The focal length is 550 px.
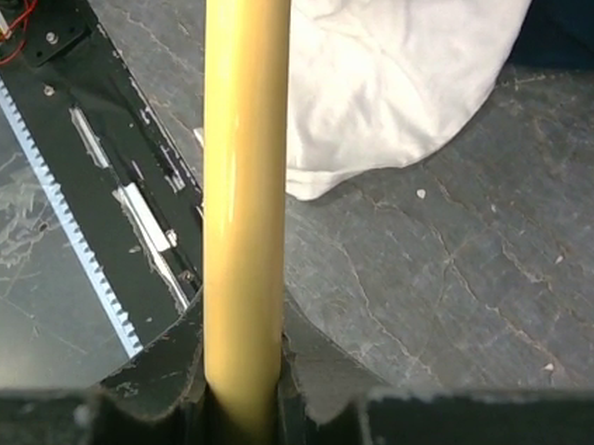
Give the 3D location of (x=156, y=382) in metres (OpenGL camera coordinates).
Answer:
(-0.020, -0.023, -0.077)

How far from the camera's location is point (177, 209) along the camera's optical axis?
0.476 metres

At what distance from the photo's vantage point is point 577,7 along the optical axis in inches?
16.36

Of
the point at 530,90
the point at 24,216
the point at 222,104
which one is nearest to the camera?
the point at 222,104

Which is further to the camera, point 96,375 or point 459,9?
point 96,375

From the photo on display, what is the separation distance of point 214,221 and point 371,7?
1.383 feet

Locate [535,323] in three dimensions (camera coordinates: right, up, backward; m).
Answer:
(0.176, -0.075, -0.418)

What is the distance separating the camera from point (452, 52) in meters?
0.432

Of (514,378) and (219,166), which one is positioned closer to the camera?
(219,166)

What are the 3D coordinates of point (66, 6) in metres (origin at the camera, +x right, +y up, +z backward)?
(-0.227, 0.213, -0.523)

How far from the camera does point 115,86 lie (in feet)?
1.662

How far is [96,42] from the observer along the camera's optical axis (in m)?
0.518

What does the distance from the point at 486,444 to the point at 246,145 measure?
1.89 inches

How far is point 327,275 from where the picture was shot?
447 mm

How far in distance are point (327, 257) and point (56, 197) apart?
0.258m

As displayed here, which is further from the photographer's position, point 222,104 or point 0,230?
point 0,230

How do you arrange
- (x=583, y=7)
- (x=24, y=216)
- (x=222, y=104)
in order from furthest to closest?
(x=24, y=216), (x=583, y=7), (x=222, y=104)

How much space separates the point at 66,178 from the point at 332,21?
0.277m

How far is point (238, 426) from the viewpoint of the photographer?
77 millimetres

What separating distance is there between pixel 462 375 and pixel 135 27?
42.1 cm

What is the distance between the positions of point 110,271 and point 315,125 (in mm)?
219

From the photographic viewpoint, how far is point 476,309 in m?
0.426

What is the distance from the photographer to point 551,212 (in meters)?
0.430
